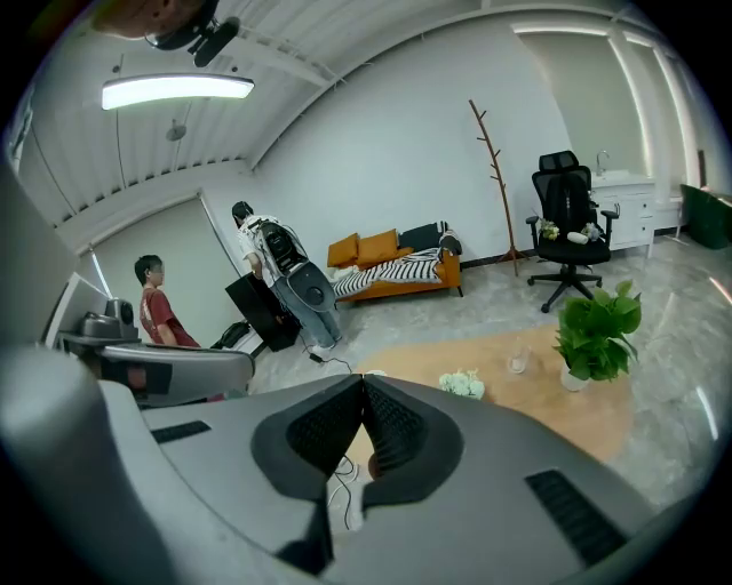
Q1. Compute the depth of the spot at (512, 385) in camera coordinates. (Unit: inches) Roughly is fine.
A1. 15

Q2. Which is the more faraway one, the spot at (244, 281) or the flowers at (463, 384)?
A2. spot at (244, 281)

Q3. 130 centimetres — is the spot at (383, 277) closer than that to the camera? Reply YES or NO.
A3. NO

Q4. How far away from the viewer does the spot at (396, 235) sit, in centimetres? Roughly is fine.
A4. 207

